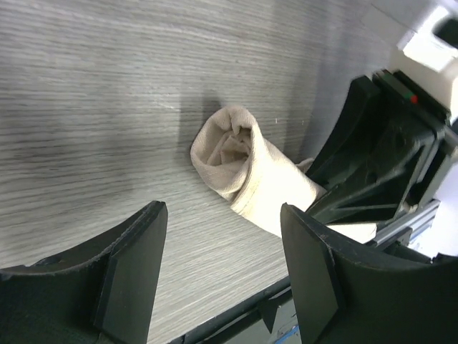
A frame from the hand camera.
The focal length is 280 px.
1. How far apart sideways are the gripper tips and the beige napkin at (236,161), and in what direction? Report lengths in inches.
right by 0.3
2. Guess how far the beige napkin at (236,161) is from the lens. Report lengths in inches. Leave out the unit.
7.0
